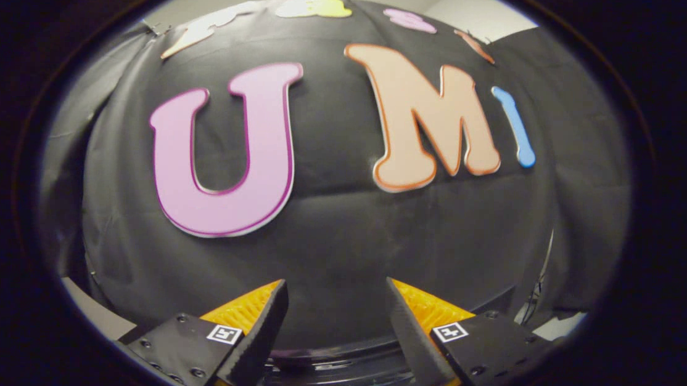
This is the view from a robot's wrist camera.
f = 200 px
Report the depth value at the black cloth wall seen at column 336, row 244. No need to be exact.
Around 10 in.

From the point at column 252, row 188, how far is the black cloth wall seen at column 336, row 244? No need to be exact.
Around 6 in.

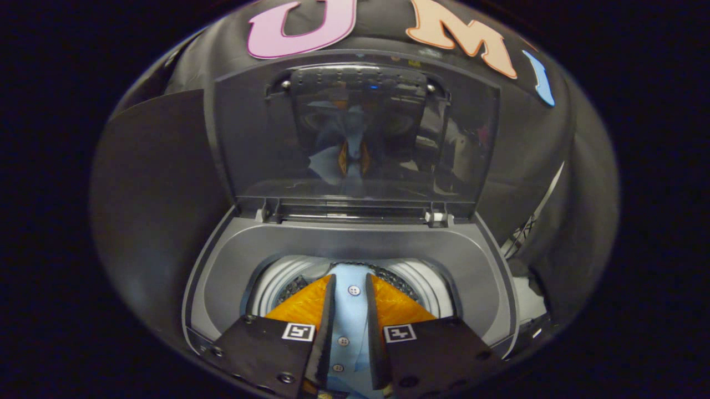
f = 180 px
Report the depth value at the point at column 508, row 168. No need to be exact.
Around 15 in.

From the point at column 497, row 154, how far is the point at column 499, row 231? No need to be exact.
Around 15 in.

